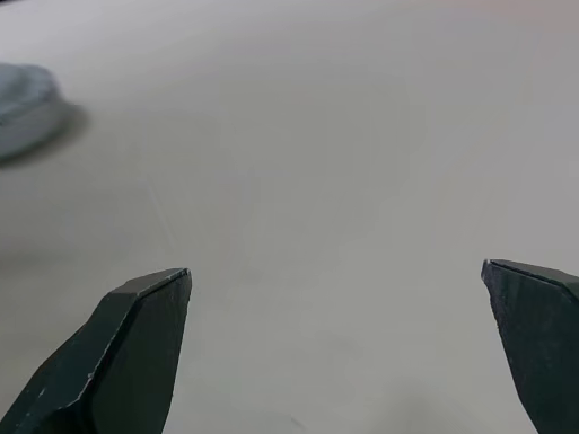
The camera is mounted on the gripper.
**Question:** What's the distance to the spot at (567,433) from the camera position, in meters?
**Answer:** The spot at (567,433) sits about 0.072 m away.

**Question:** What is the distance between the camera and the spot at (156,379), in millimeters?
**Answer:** Maybe 78 mm.

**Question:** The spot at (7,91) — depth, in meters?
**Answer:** Looks like 0.297 m.

